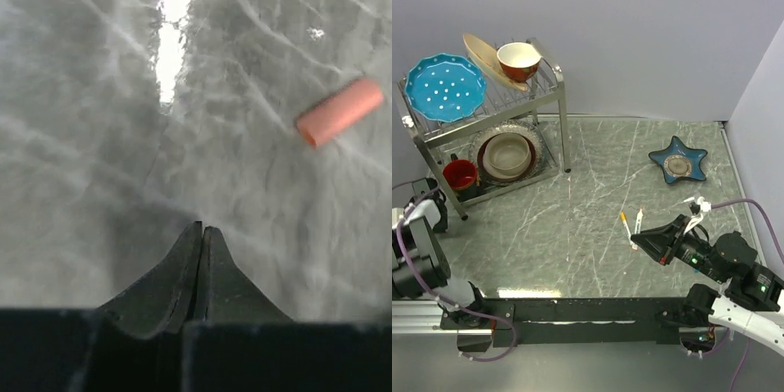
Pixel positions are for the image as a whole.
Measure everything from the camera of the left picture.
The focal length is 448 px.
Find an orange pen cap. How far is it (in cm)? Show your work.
Location: (340, 113)
Edge pixels: (302, 135), (377, 85)
Size in the image = √((377 - 302)² + (135 - 85)²) = 90 px
Actual size ≈ 3.3 cm
Depth = focal length × actual size / size in the image = 448 × 3.3 / 90 = 16.4 cm
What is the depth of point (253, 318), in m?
0.077
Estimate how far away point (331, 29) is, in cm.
15.6
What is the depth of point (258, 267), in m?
0.180
